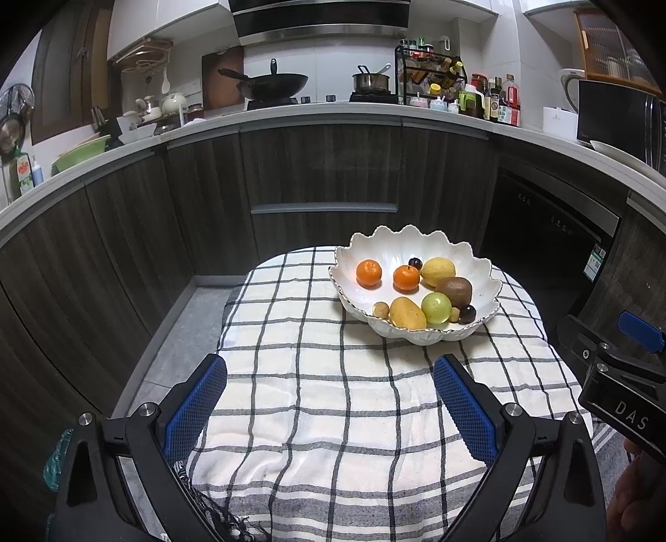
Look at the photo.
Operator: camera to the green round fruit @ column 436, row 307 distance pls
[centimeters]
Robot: 34.7 cm
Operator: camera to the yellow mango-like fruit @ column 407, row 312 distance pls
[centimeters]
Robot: 34.5 cm
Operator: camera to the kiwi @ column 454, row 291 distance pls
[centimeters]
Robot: 36.8 cm
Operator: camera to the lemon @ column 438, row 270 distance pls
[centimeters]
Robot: 41.1 cm
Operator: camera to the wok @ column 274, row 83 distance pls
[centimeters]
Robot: 81.3 cm
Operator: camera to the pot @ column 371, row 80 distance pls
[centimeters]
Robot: 83.1 cm
